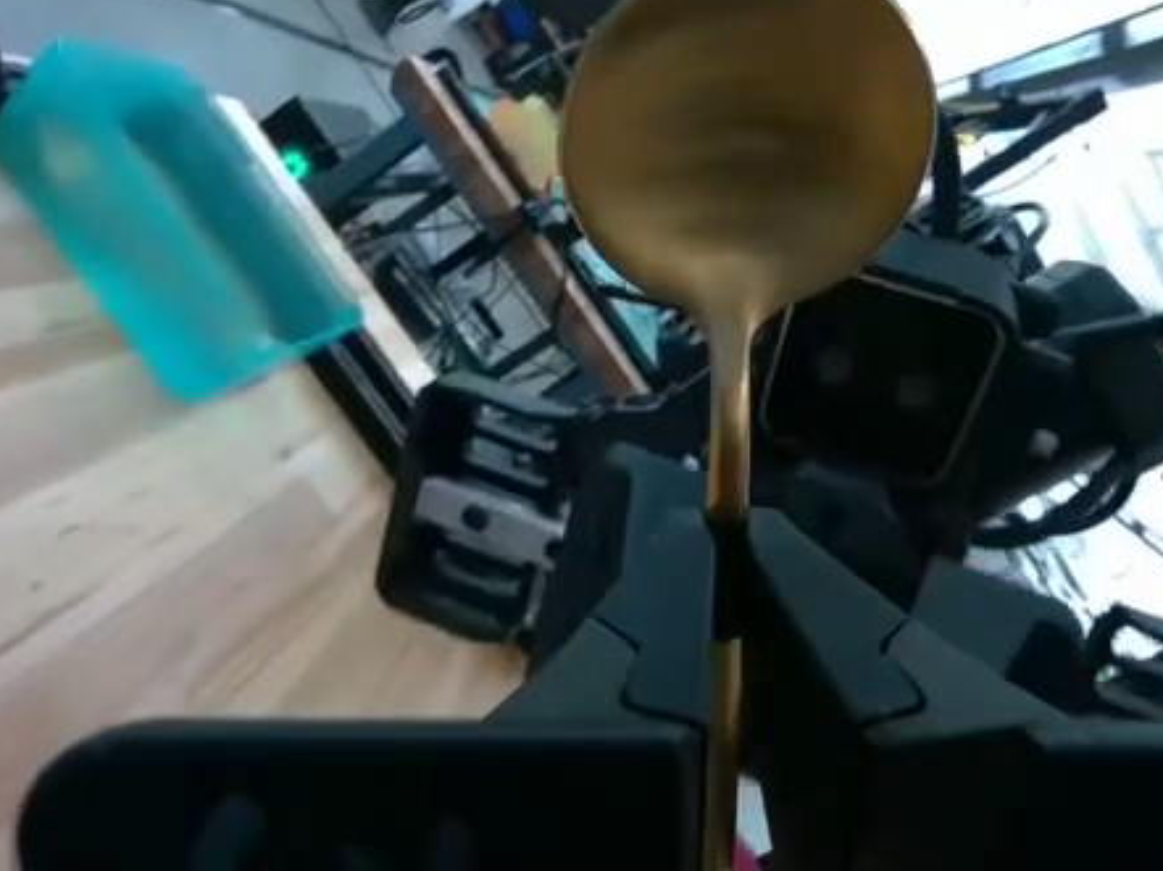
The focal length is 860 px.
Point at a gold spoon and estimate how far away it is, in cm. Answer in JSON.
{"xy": [732, 214], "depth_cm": 9.4}
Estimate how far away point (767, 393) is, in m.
0.192
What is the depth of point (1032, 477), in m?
0.235
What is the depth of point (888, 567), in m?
0.182
